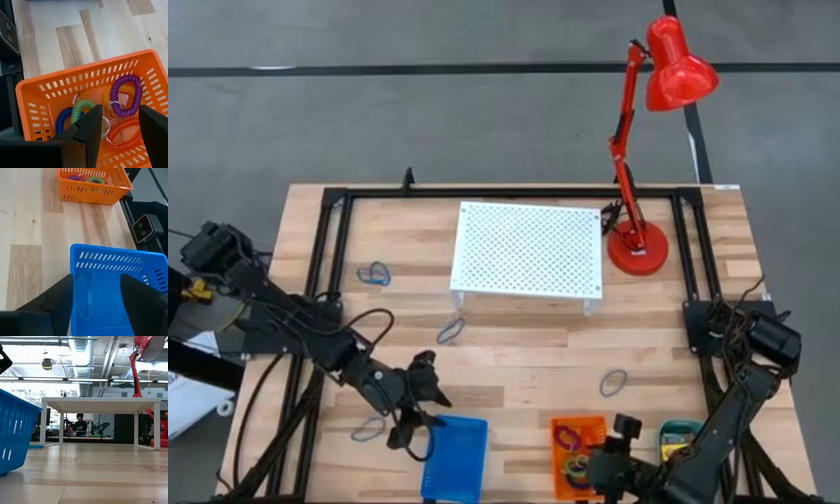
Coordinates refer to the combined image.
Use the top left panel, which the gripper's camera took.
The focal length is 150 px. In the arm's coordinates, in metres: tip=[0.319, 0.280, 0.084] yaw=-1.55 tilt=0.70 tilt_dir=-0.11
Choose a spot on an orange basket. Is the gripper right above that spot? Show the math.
Orange basket: pixel (97, 88)
Spot straight below the gripper: (107, 122)
Error right in the picture ≈ -0.014 m
Error up in the picture ≈ 0.044 m
Picture right, in the arm's axes = (cos(yaw), sin(yaw)) = (cos(-1.55), sin(-1.55)) = (0.021, -1.000)
Picture up, in the arm's axes = (-sin(yaw), cos(yaw)) = (1.000, 0.021)
Move = error right × picture right + error up × picture up = -0.014 × (0.021, -1.000) + 0.044 × (1.000, 0.021) = (0.044, 0.015) m
New position = tip + move = (0.319, 0.280) + (0.044, 0.015) = (0.363, 0.295) m
Distance to move = √(0.044² + 0.015²) = 0.046 m
Lined up (within 0.02 m)? 0.046 ≥ 0.02, so no
